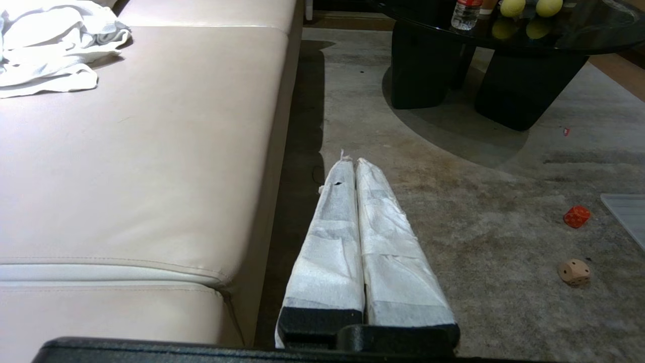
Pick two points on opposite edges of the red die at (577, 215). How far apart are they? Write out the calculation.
Actual size ≈ 6.9 cm
Endpoints: (568, 225), (585, 207)
Size in the image = sqrt((585 - 568)^2 + (225 - 207)^2) = 25 px
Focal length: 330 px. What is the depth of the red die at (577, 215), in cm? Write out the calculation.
Distance from the camera = focal length * actual size / size in the image = 330 * 6.9 / 25 = 91.1 cm
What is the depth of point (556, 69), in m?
1.12
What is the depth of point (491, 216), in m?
1.00
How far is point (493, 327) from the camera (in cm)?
76.1
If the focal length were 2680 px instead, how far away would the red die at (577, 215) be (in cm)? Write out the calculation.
Distance from the camera = focal length * actual size / size in the image = 2680 * 6.9 / 25 = 739.7 cm
